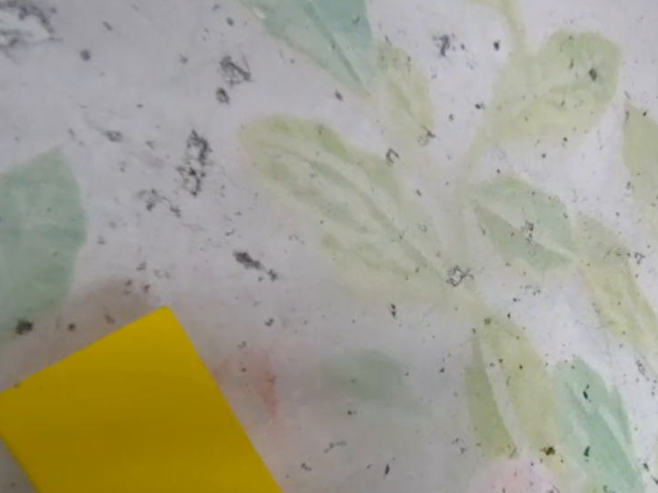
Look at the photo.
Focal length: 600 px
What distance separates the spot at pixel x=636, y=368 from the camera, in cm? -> 16.4
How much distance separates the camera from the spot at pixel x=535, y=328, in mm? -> 156
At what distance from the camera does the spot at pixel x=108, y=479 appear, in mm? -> 110
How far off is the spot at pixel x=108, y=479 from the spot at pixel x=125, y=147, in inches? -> 2.4
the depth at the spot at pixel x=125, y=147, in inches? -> 5.4
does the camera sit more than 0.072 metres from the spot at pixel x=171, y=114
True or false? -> true
